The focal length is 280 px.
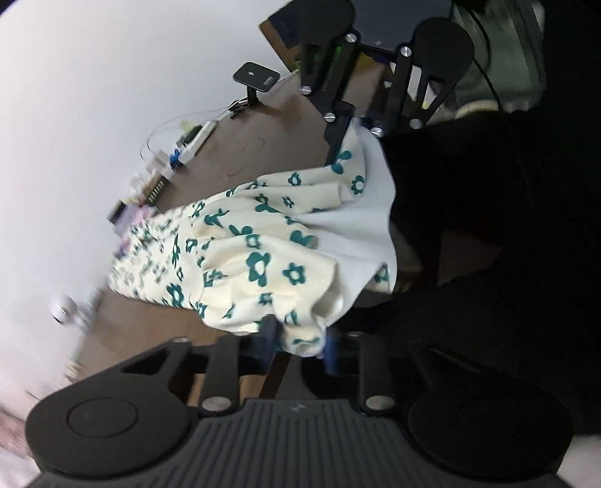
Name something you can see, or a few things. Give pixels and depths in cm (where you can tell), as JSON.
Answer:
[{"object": "clamp stand", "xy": [256, 77], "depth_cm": 48.0}, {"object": "brown wooden table", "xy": [240, 150]}, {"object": "white wall", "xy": [75, 113]}]

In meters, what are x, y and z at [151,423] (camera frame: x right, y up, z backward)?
(-0.033, -0.036, -0.047)

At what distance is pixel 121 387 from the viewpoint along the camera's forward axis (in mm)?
57

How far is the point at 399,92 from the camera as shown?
139 millimetres

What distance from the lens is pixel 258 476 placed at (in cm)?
3.8

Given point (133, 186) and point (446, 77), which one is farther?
point (133, 186)

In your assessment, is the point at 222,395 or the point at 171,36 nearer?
the point at 222,395

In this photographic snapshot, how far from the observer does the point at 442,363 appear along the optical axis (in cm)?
7.9

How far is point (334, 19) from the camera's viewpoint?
13.2 cm

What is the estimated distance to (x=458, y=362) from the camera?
0.256 ft

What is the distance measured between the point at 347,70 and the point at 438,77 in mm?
58

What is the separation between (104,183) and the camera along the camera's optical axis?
70.1cm

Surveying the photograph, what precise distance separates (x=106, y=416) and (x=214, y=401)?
28 mm

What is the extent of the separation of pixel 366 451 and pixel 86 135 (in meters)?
1.002

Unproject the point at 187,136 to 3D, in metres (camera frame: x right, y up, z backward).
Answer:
(-0.335, 0.348, -0.720)

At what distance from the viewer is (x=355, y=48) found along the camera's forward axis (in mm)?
140

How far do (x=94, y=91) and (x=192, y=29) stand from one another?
0.509m

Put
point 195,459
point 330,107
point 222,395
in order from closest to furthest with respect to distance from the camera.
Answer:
point 195,459 → point 222,395 → point 330,107
